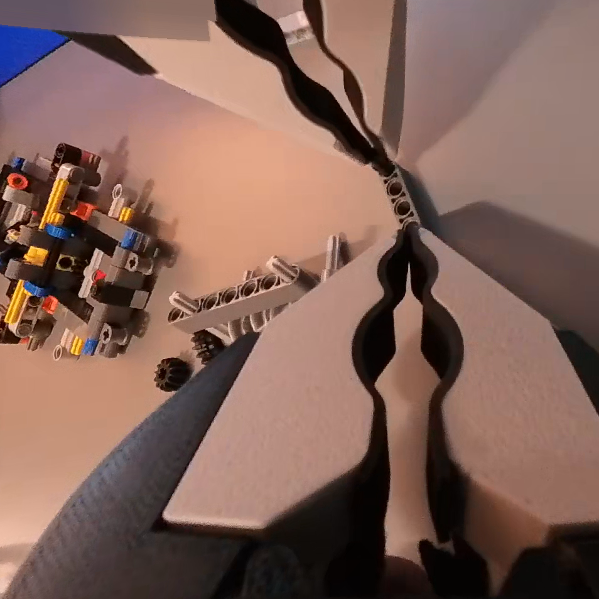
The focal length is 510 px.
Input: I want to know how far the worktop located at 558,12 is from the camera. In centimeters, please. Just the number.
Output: 14.0
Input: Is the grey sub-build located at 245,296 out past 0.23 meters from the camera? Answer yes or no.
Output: No
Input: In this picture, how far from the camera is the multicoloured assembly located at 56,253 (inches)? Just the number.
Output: 10.2
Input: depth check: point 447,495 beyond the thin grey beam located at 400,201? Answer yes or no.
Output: No
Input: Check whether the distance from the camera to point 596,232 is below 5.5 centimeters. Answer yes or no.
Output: No
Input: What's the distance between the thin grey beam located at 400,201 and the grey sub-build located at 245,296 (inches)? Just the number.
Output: 2.2
